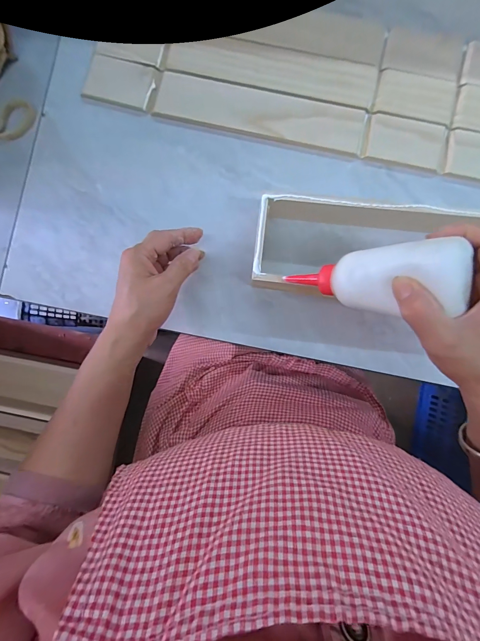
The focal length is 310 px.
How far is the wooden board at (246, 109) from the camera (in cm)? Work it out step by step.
Edge pixels: (158, 92), (363, 135)
Actual size ~ 26.8 cm
Apparent size = sqrt((363 - 158)**2 + (135 - 92)**2) = 209 px
Distance from the camera = focal length * actual size / apparent size = 310 * 26.8 / 209 = 39.8 cm
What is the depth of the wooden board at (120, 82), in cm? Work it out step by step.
Edge pixels: (87, 74), (154, 91)
Actual size ~ 9.0 cm
Apparent size = sqrt((154 - 87)**2 + (91 - 74)**2) = 69 px
Distance from the camera = focal length * actual size / apparent size = 310 * 9.0 / 69 = 40.4 cm
